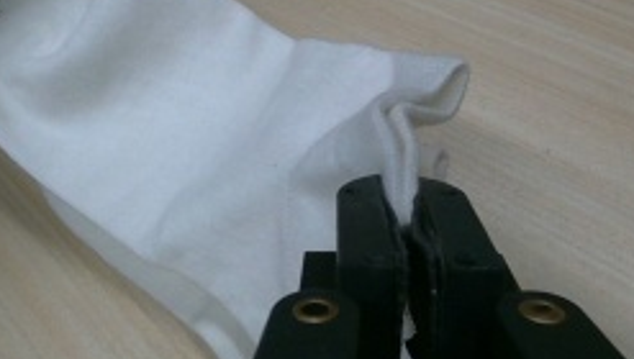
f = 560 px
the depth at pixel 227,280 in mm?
139 mm
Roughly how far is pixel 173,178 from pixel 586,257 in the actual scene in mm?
118 mm
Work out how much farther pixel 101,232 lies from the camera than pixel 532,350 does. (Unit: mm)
107 mm
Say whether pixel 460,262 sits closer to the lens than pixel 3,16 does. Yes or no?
yes
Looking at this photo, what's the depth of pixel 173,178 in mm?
162 mm
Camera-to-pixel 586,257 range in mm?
150 mm
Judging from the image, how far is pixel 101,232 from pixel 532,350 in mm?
138 mm
